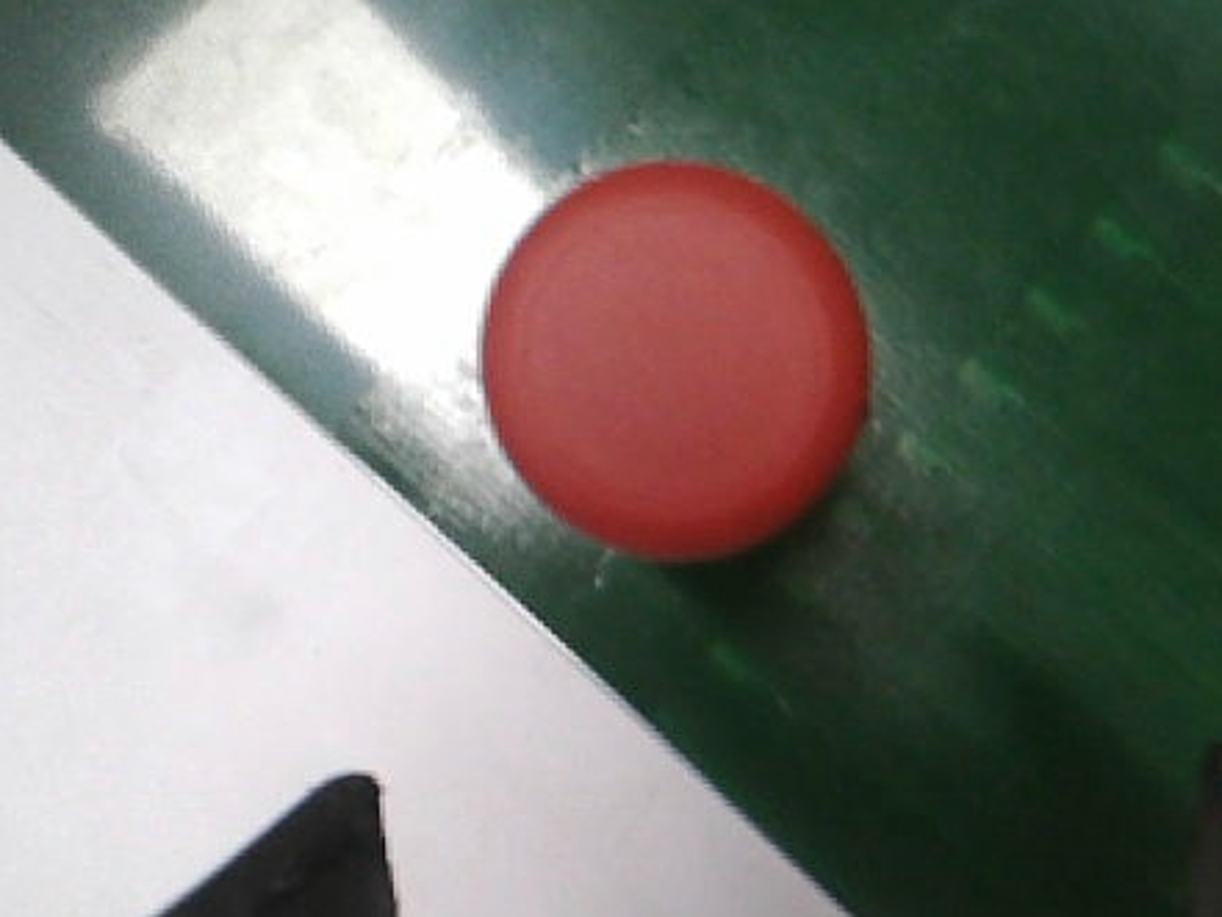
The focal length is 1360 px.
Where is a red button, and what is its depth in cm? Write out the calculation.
Position in the image: (677, 358)
Opposite edges: (539, 223), (815, 499)
Apparent span = sqrt((815 - 539)**2 + (499 - 223)**2) = 390 px
Physical span ~ 3.5 cm
Distance from the camera = focal length * physical span / apparent span = 1360 * 3.5 / 390 = 12.2 cm
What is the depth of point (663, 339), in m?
0.121
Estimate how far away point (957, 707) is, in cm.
20.8
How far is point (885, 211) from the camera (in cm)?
20.6
